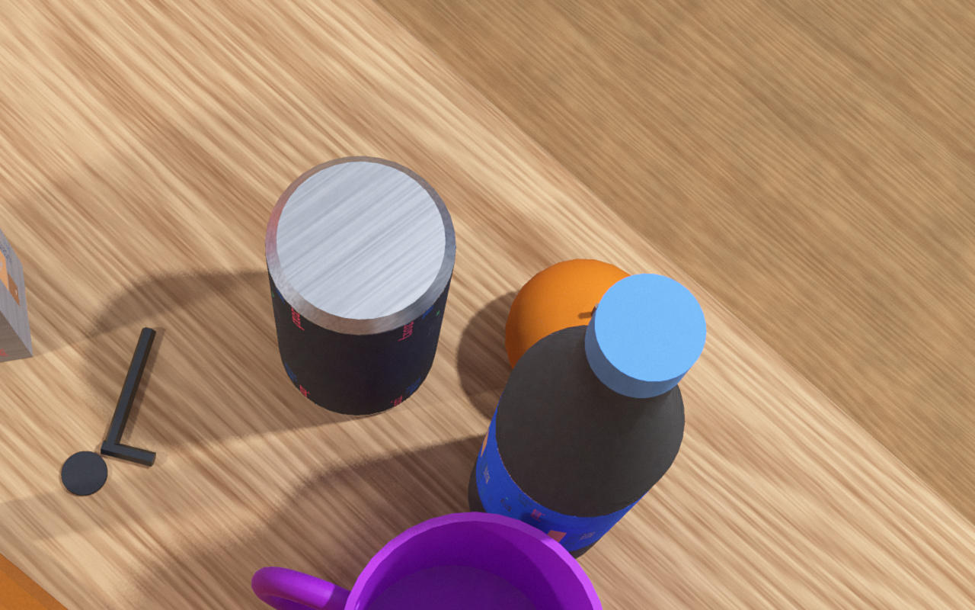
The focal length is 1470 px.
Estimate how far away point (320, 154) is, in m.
0.646
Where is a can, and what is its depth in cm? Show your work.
Location: (359, 281)
Edge pixels: (272, 298), (451, 272)
Apparent span = √((451 − 272)² + (298 − 272)²) = 181 px
Physical span ≈ 6.3 cm
Distance = focal length × physical span ÷ apparent span = 1470 × 6.3 ÷ 181 = 51.2 cm
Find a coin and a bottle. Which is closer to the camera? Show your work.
Coin: at (84, 473), depth ≈ 59.1 cm
Bottle: at (592, 415), depth ≈ 42.7 cm
Comparison: 42.7 < 59.1
Closer to the camera: bottle
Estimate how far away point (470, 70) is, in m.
1.372
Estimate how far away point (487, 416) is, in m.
0.616
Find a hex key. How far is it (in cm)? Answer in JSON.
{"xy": [126, 404], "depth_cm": 59.8}
